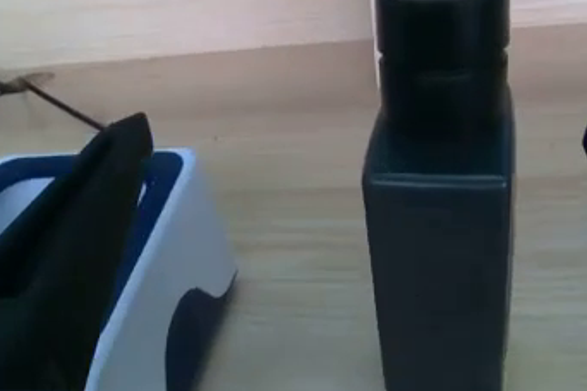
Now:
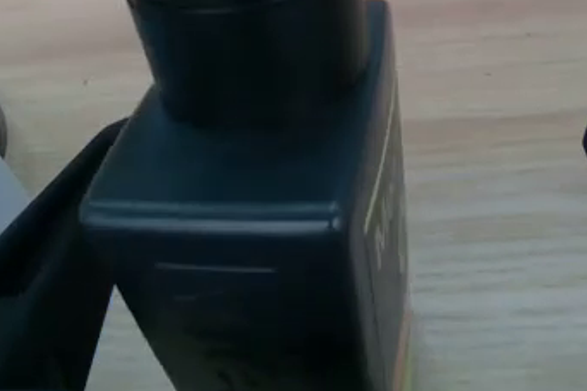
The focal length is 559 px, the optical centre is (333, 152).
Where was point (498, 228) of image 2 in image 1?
[567, 263]
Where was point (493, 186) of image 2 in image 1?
[561, 231]
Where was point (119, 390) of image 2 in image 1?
[272, 365]
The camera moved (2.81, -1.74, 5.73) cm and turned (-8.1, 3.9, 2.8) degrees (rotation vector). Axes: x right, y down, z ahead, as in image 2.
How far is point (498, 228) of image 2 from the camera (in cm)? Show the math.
Match in image 1: (567, 263)
Lens distortion: small
Without the rotation = (567, 263) rotated by (8.1, -3.9, -2.8) degrees = (523, 171)
Shift in y = 171 - 228 = -57 px
Pixels from centre = 171 - 152 = 19 px
Depth = (focal length · move down - pixels from centre · move ahead) / shift = (559 · (-1.74) - 19 · 5.73) / (-57) = (-972.66 - 108.87) / (-57) = -1081.53 / (-57) = 19.0 cm
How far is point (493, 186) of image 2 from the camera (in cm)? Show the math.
Match in image 1: (561, 231)
Lens distortion: small
Without the rotation = (561, 231) rotated by (8.1, -3.9, -2.8) degrees = (518, 141)
Shift in y = 141 - 186 = -45 px
Pixels from centre = 141 - 152 = -11 px
Depth = (focal length · move down - pixels from centre · move ahead) / shift = (559 · (-1.74) - (-11) · 5.73) / (-45) = (-972.66 - (-63.03)) / (-45) = -909.63 / (-45) = 20.2 cm
